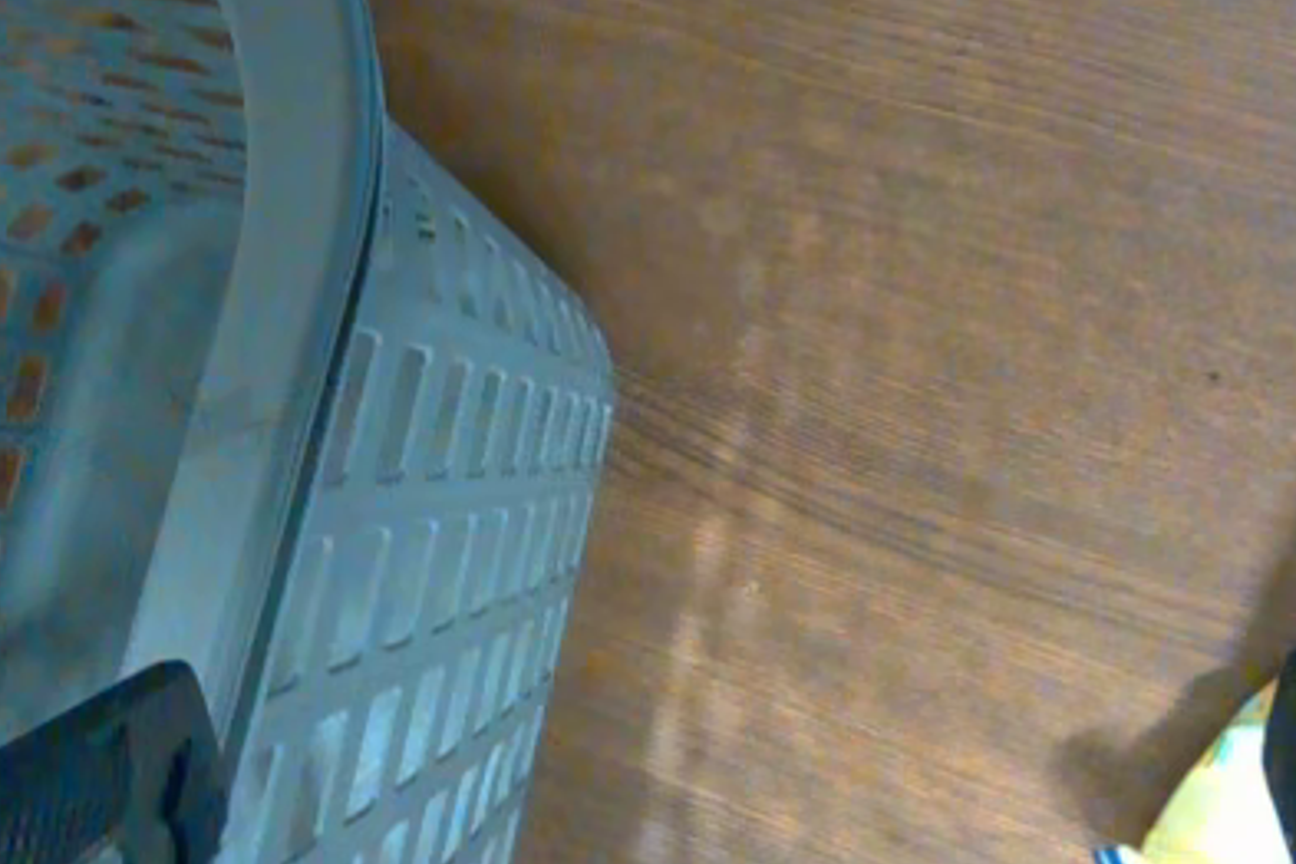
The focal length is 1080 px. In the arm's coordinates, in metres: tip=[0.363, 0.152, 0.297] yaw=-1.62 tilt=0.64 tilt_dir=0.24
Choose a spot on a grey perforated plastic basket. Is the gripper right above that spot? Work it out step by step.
Grey perforated plastic basket: at (156, 384)
Going straight down, the gripper lands at: (919, 561)
Gap right in the image ≈ -0.306 m
Gap up in the image ≈ 0.065 m
Image right, in the arm's axes = (cos(yaw), sin(yaw)) = (cos(-1.62), sin(-1.62)) = (-0.049, -0.999)
Image up, in the arm's axes = (-sin(yaw), cos(yaw)) = (0.999, -0.049)
Move = gap right × image right + gap up × image up = -0.306 × (-0.049, -0.999) + 0.065 × (0.999, -0.049) = (0.080, 0.303) m
Goal = tip + move = (0.363, 0.152) + (0.080, 0.303) = (0.443, 0.455) m
Distance to move = √(0.080² + 0.303²) = 0.313 m
Lined up (within 0.02 m)? 0.313 ≥ 0.02, so no
